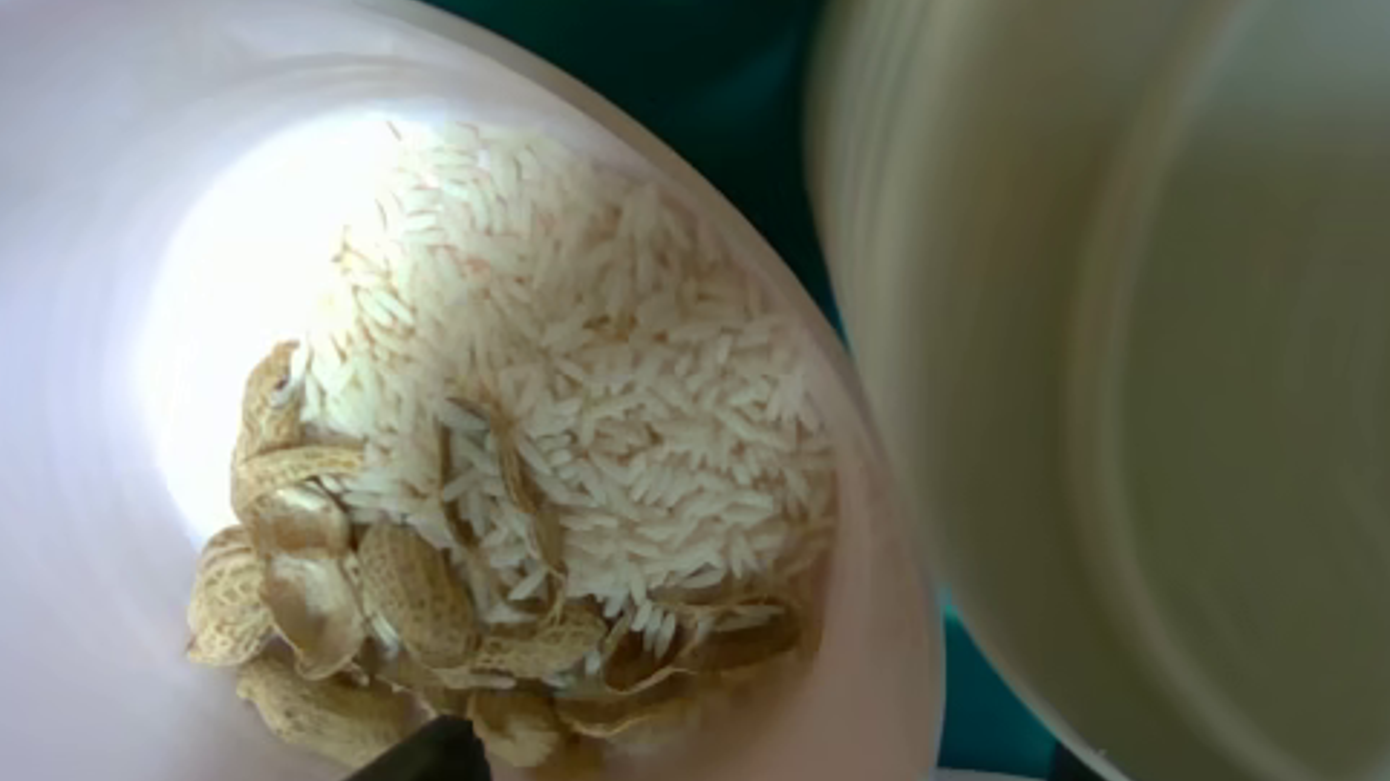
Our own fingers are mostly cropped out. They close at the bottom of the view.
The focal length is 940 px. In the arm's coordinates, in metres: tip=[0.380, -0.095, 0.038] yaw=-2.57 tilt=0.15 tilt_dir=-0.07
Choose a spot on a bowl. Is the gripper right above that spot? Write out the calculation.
Bowl: at (70, 90)
Spot straight below the gripper: (788, 626)
Offset right in the image ≈ -0.065 m
Offset up in the image ≈ 0.065 m
Image right, in the arm's axes = (cos(yaw), sin(yaw)) = (cos(-2.57), sin(-2.57)) = (-0.841, -0.541)
Image up, in the arm's axes = (-sin(yaw), cos(yaw)) = (0.541, -0.841)
Move = offset right × image right + offset up × image up = -0.065 × (-0.841, -0.541) + 0.065 × (0.541, -0.841) = (0.090, -0.019) m
Target = tip + move = (0.380, -0.095) + (0.090, -0.019) = (0.470, -0.114) m
Length of the move = √(0.090² + (-0.019)²) = 0.092 m
Lined up (within 0.02 m)? 0.092 ≥ 0.02, so no
